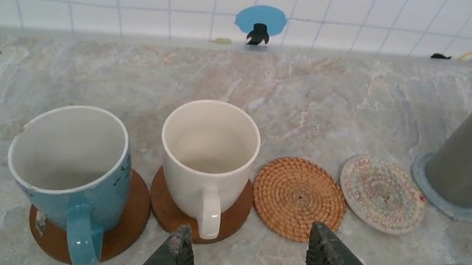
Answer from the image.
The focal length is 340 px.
> If the gripper must move away from the blue cup located at [68, 158], should it shift left or right in this view?
right
> For someone facing the lens head-on, which arm, left or right, would have to reach across their body to touch the woven coaster located at [382, 194]?
right
> On the horizontal interval spanning the centers of the white cup located at [210, 139] and the blue cup located at [68, 158], which end, right or left, is the blue cup located at [68, 158] at?
left
